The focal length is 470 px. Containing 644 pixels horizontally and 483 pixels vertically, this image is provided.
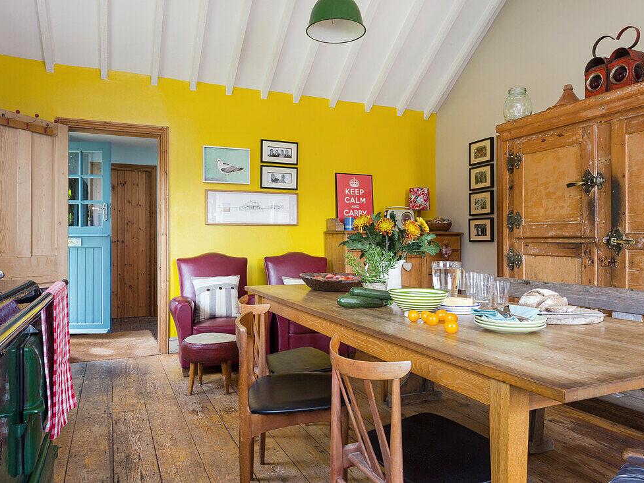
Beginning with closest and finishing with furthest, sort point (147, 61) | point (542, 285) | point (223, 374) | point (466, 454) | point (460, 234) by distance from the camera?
1. point (466, 454)
2. point (542, 285)
3. point (223, 374)
4. point (147, 61)
5. point (460, 234)

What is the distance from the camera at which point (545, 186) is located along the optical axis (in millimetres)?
3326

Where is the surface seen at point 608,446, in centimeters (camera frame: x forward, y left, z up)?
(237, -147, -105)

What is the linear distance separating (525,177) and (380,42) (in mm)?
2157

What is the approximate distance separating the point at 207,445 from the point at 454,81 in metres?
4.63

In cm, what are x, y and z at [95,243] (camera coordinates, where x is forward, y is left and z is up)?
(551, 265, -2)

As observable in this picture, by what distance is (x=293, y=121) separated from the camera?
5.05 metres

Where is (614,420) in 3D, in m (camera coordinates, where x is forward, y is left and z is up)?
(2.71, -1.71, -1.05)

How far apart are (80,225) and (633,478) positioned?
5591 millimetres

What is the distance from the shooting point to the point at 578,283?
308 centimetres

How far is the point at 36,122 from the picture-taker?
381 cm

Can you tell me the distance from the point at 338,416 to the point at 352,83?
172 inches

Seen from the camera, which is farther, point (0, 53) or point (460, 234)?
point (460, 234)

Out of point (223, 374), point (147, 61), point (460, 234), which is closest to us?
point (223, 374)

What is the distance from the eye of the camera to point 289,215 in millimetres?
4998

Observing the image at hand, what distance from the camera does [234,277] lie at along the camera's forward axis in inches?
170

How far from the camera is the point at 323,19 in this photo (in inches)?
110

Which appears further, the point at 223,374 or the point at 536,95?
the point at 536,95

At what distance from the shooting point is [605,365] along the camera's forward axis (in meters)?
1.05

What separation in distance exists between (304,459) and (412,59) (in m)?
4.18

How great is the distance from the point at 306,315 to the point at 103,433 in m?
1.46

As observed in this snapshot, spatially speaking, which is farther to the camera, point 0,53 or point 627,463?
point 0,53

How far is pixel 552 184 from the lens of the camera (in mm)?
3271
